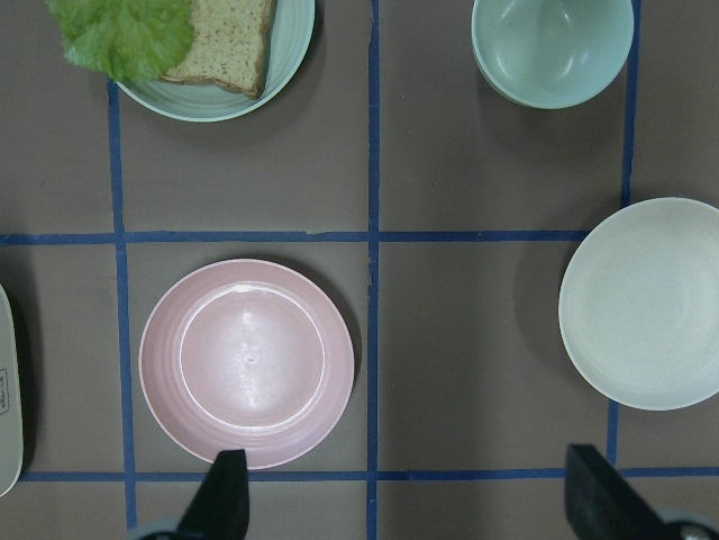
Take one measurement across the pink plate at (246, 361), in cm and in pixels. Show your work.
Physical size ≈ 20.8 cm
Edge pixels: (141, 343), (353, 382)
Apparent size = √((353 - 141)² + (382 - 343)²) = 216 px
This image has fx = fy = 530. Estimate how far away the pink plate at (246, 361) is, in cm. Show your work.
Distance = focal length × physical size / apparent size = 530 × 20.8 / 216 = 51.0 cm
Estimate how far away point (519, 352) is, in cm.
52.3
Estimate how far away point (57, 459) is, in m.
0.53
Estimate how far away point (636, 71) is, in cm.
48.7
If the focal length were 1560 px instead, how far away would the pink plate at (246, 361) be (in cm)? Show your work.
Distance = focal length × physical size / apparent size = 1560 × 20.8 / 216 = 150.2 cm
